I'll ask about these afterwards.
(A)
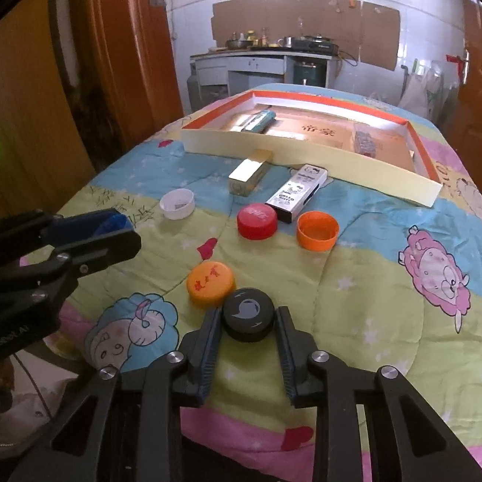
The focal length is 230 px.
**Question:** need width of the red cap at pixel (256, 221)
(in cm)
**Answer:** 2.9 cm.

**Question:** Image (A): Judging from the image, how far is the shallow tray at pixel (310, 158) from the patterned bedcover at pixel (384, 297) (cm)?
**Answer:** 14.8 cm.

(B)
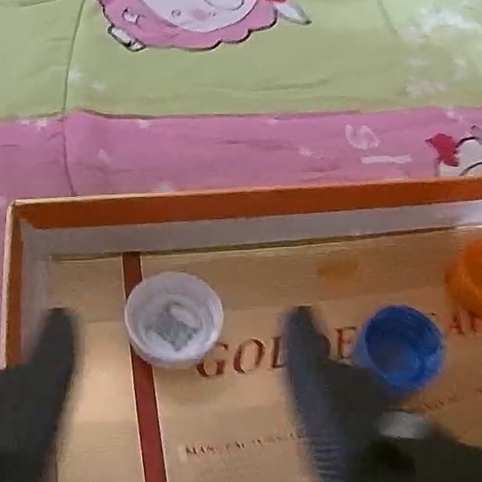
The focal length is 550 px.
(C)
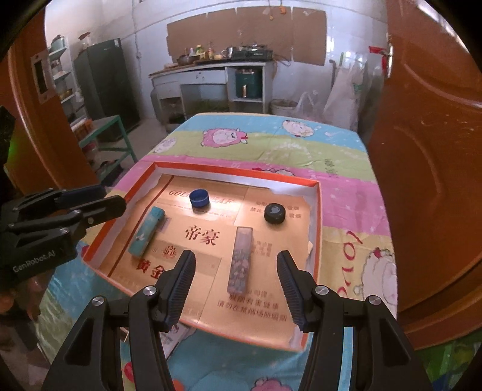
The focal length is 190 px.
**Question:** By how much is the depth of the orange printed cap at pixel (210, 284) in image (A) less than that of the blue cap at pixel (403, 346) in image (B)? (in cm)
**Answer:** 3.4 cm.

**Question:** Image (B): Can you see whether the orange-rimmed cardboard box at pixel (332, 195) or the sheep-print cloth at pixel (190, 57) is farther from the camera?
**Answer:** The sheep-print cloth.

